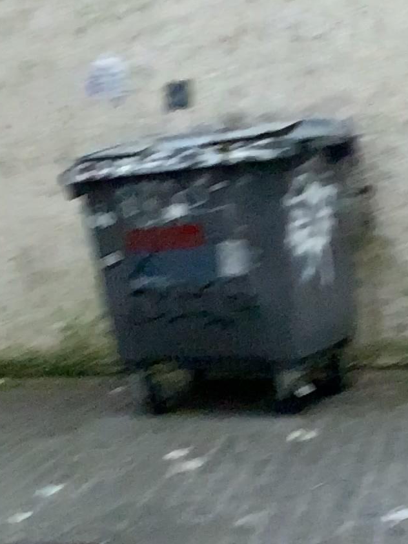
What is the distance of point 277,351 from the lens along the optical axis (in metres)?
4.57

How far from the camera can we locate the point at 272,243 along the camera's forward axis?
4.47 meters

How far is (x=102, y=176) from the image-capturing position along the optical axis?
4.96m

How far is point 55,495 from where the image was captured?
395 centimetres

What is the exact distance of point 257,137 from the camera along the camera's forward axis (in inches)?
186

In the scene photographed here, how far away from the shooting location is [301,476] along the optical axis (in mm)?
3780

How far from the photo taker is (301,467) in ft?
12.7

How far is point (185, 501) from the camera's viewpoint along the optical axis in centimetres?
372

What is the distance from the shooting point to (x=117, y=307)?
5.04 meters
